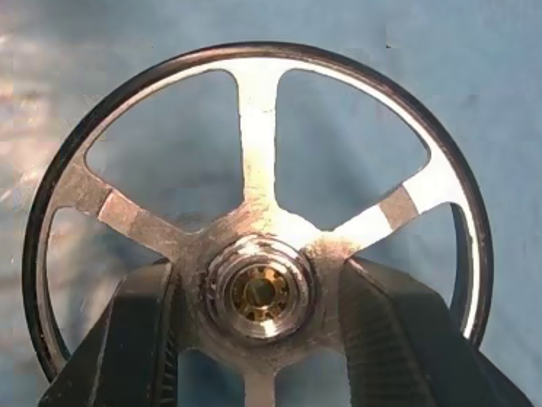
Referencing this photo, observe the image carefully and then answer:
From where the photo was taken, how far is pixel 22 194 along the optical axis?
13.7cm

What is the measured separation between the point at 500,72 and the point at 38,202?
0.142 m

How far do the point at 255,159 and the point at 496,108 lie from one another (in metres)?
0.107

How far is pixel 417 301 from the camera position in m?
0.081

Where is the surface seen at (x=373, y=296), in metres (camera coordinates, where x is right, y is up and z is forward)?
(0.014, -0.013, 0.083)

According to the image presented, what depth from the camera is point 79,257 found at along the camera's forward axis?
13.7 centimetres

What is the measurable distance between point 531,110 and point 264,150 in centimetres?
11.5

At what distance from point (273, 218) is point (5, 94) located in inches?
3.46

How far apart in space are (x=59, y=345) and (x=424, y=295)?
6.1 centimetres

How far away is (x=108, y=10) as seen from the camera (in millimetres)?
152

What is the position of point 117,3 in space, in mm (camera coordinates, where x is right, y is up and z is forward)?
(-42, 54, 153)

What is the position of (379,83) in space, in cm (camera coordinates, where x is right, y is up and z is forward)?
(1.7, 1.9, 9.6)

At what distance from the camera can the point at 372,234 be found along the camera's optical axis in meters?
0.098

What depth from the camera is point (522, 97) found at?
0.179 m

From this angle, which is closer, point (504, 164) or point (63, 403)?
point (63, 403)

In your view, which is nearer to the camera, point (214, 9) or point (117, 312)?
point (117, 312)

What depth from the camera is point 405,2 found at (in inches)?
6.90

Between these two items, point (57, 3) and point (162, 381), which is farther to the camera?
point (57, 3)

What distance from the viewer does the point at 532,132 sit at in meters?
0.178

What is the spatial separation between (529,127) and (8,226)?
5.82 inches

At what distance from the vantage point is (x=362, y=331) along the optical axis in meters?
0.084

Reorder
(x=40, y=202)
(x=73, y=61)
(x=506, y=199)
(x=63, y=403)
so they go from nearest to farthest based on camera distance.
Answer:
1. (x=63, y=403)
2. (x=40, y=202)
3. (x=73, y=61)
4. (x=506, y=199)

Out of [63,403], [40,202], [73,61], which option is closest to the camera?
[63,403]
